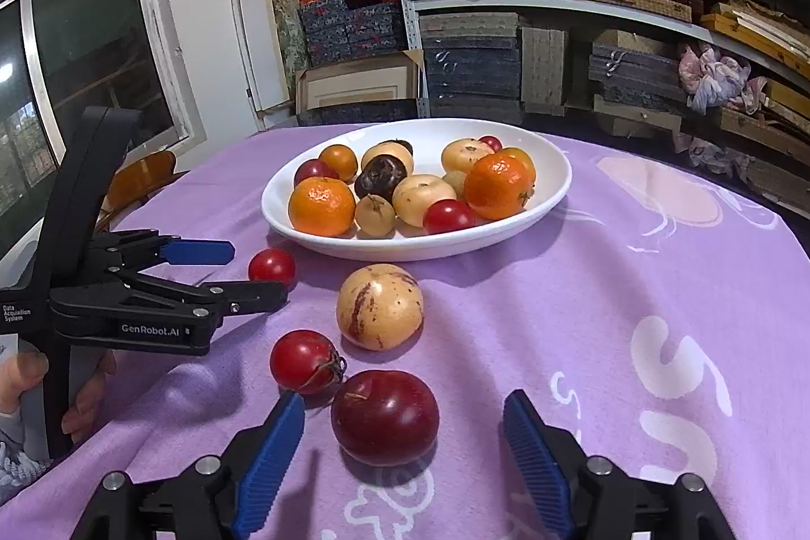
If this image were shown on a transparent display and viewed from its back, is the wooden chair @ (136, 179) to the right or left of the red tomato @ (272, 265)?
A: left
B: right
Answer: B
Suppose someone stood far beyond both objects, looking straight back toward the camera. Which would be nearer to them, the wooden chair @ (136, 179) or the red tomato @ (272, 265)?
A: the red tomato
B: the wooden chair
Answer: B
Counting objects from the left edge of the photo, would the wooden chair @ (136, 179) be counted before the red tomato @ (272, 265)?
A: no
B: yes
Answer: B
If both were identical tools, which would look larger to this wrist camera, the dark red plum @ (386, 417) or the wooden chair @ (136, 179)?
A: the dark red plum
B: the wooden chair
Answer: A
